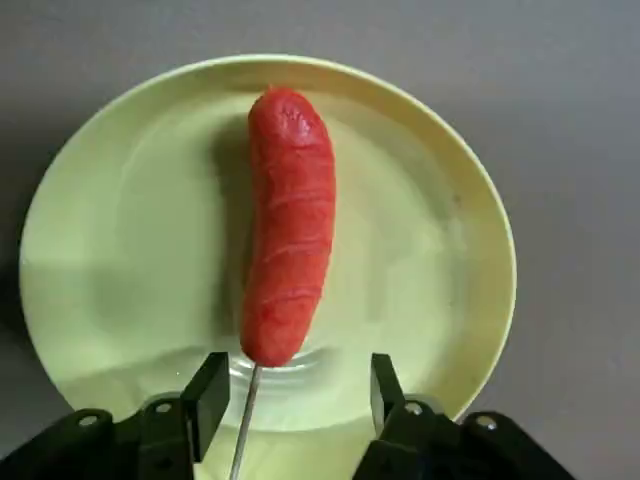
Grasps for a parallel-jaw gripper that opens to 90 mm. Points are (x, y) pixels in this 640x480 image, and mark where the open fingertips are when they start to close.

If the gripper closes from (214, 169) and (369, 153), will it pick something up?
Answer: Yes

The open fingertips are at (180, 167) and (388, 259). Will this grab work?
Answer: Yes

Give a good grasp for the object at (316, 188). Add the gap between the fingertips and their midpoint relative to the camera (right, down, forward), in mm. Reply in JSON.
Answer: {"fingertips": [[224, 225], [358, 235]], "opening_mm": 51, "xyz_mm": [-11, -6, 146]}

